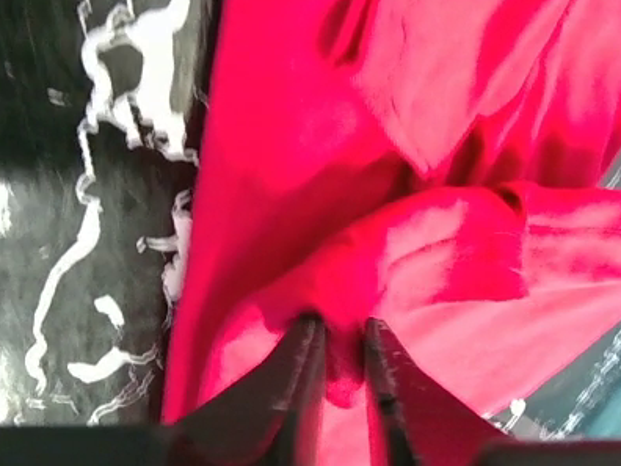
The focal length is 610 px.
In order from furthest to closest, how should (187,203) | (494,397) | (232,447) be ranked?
1. (494,397)
2. (187,203)
3. (232,447)

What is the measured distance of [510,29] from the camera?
175mm

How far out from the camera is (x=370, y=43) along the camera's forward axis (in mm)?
152

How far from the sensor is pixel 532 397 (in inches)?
17.21

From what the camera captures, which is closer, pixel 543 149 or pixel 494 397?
pixel 543 149

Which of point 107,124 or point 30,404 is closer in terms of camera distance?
point 107,124

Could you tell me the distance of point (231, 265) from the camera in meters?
0.172

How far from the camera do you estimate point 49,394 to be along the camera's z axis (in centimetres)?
17.5

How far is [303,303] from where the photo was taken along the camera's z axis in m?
0.142

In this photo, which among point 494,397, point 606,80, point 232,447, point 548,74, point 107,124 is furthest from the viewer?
point 494,397

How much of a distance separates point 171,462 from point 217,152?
11.6 cm

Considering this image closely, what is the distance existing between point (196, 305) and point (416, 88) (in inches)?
3.38

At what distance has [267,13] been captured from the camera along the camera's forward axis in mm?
138

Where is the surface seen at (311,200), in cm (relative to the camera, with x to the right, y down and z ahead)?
(0.0, -0.9, 17.3)

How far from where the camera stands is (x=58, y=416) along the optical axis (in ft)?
0.595

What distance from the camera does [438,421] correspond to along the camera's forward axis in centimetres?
7.9

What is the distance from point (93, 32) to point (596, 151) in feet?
0.626

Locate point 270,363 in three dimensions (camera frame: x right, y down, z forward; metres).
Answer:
(-0.007, 0.022, 0.105)

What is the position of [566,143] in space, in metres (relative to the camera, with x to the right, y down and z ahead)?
(0.097, -0.034, 0.226)

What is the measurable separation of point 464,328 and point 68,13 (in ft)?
0.583

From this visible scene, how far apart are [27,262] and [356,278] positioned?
78 mm

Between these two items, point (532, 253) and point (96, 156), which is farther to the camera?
point (532, 253)
